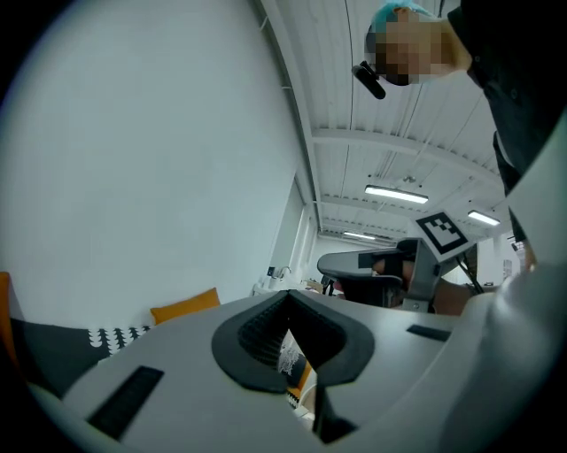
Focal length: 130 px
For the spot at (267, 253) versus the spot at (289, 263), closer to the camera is the spot at (267, 253).
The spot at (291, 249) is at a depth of 9.6 feet.
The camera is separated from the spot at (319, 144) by 6.2 feet.
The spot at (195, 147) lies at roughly 1.6 feet from the camera.
